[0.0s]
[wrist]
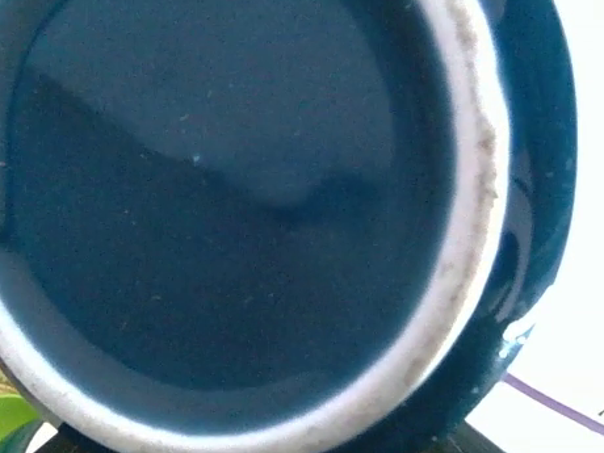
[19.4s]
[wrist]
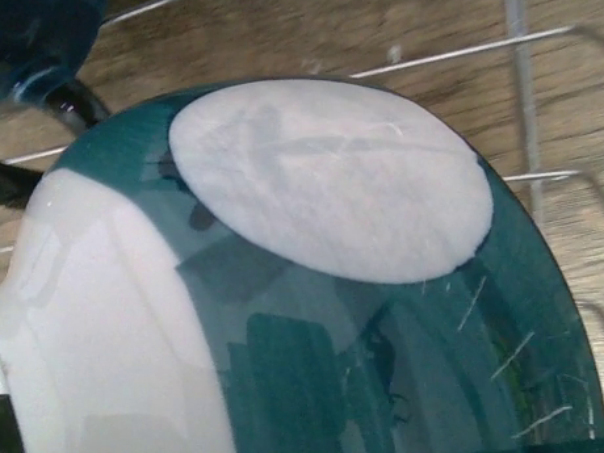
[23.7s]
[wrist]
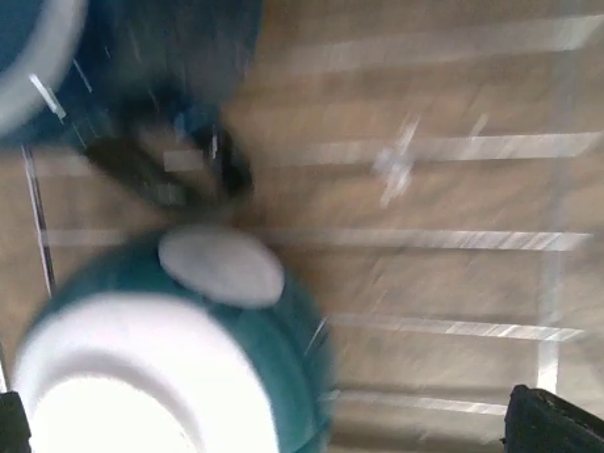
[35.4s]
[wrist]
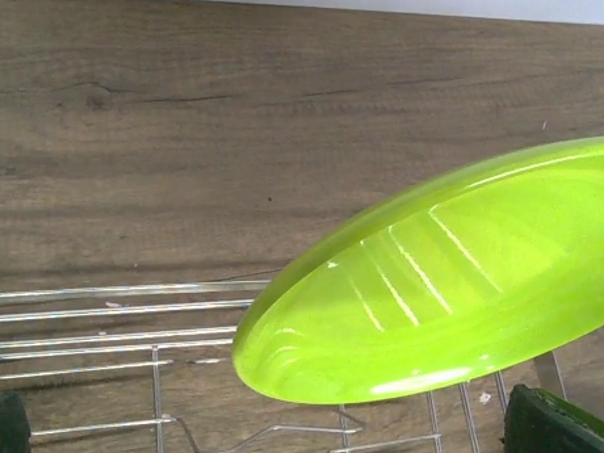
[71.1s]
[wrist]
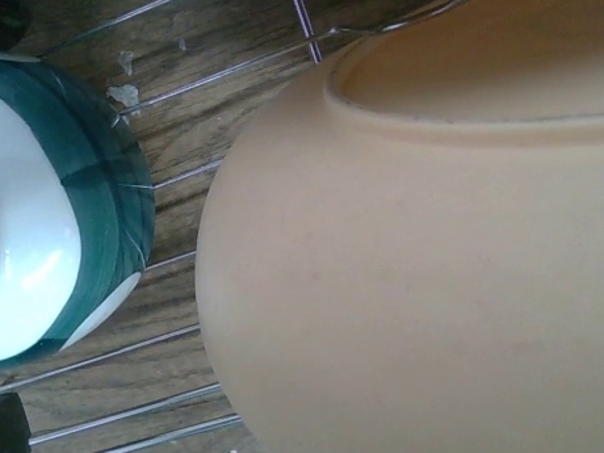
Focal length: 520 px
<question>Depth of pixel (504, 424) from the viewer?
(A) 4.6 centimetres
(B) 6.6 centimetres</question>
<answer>B</answer>
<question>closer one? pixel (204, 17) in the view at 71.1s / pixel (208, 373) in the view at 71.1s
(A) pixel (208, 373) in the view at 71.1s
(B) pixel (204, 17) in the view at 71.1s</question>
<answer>B</answer>
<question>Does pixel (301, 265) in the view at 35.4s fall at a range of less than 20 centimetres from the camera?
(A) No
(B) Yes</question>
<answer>B</answer>
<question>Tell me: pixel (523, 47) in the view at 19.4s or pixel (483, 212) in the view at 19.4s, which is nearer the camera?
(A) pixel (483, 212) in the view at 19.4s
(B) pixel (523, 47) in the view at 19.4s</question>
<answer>A</answer>
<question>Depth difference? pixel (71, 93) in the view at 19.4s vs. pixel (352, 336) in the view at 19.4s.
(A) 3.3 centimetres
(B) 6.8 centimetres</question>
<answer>B</answer>
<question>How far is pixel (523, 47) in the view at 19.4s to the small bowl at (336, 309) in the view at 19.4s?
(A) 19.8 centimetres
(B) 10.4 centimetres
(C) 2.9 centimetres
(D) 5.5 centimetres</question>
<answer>B</answer>
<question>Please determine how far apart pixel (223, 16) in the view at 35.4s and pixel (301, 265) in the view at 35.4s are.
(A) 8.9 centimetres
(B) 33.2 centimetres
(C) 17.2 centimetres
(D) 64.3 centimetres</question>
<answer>B</answer>
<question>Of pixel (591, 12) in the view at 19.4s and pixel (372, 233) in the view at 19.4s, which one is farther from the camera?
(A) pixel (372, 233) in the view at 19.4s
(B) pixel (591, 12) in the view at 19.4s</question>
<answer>B</answer>
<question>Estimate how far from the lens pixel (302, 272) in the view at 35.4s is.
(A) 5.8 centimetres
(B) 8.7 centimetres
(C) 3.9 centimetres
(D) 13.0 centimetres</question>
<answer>D</answer>
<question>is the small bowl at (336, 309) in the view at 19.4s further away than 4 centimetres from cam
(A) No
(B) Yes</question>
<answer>B</answer>
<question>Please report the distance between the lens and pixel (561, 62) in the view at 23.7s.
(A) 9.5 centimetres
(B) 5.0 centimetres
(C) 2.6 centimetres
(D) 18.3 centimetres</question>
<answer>D</answer>
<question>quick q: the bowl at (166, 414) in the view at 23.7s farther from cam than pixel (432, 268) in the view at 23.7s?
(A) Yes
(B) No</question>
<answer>B</answer>
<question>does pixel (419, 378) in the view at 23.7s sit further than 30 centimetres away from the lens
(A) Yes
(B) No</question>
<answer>B</answer>
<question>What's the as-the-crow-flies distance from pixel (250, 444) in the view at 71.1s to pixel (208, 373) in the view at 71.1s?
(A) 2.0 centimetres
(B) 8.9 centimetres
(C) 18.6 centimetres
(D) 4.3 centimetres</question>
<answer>D</answer>
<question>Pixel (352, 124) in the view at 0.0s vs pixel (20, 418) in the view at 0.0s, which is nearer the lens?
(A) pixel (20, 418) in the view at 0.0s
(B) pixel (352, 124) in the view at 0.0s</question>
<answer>B</answer>
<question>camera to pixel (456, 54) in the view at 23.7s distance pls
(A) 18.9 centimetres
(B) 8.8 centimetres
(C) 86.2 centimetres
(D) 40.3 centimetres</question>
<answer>A</answer>
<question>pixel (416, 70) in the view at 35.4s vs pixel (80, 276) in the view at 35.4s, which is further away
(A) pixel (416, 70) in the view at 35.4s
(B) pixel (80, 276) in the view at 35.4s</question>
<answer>A</answer>
